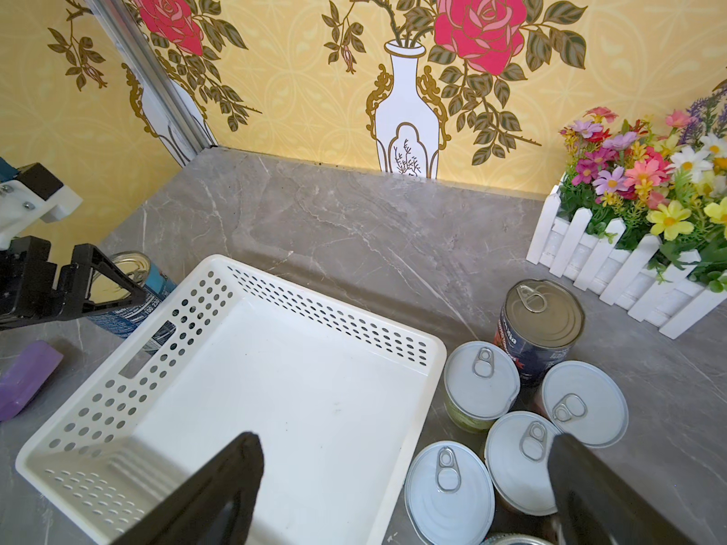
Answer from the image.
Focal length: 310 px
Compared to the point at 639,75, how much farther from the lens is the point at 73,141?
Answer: Approx. 25.1 cm
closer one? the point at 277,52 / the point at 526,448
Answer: The point at 526,448
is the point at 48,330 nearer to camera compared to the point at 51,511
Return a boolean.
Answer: False
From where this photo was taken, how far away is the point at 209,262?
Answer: Approx. 42.7 cm
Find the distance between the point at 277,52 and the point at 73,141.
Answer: Approx. 39.8 cm
